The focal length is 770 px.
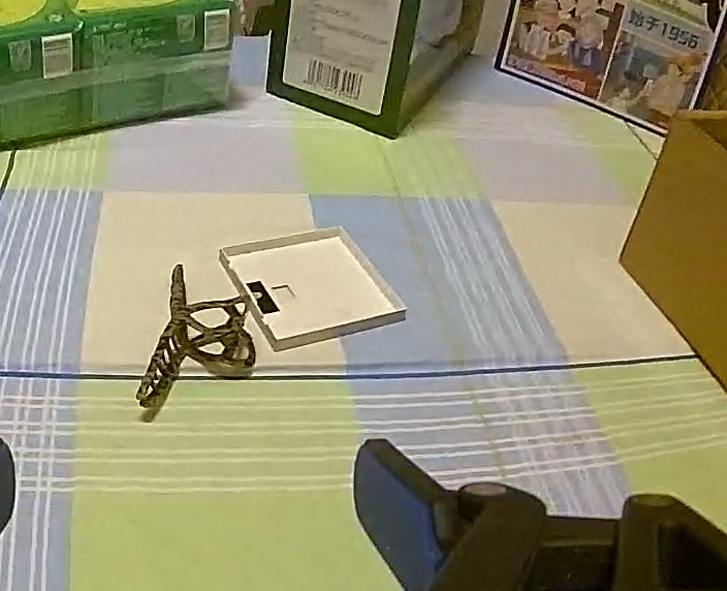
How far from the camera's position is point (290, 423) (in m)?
0.396

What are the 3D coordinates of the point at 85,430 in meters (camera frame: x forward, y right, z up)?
(0.360, -0.135, -0.068)

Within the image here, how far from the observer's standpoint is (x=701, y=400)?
0.475 meters

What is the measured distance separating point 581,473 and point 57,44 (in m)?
0.441

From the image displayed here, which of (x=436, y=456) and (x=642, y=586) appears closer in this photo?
(x=642, y=586)

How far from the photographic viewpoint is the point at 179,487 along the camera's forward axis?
13.73 inches

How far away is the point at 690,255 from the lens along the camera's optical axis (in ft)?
1.649

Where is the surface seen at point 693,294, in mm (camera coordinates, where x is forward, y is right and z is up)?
(504, 232, -1)

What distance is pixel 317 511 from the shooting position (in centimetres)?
35.7

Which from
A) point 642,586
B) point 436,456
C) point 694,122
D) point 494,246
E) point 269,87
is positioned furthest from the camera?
point 269,87

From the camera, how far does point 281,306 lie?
0.459 metres

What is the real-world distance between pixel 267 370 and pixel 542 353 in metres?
0.175

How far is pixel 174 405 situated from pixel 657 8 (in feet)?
2.008

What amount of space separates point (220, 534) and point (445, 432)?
138 millimetres

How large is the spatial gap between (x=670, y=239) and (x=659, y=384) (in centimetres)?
10.6

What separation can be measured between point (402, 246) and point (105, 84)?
0.818 feet

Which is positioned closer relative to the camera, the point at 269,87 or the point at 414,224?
the point at 414,224

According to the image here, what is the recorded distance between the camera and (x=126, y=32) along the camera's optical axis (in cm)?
52.2

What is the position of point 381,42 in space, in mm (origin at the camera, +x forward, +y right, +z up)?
(597, 20, 200)

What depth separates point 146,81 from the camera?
558 mm

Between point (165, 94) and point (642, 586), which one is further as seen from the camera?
point (165, 94)

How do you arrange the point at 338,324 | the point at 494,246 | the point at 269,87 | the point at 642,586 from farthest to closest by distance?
the point at 269,87, the point at 494,246, the point at 338,324, the point at 642,586

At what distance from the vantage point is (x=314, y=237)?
513 mm
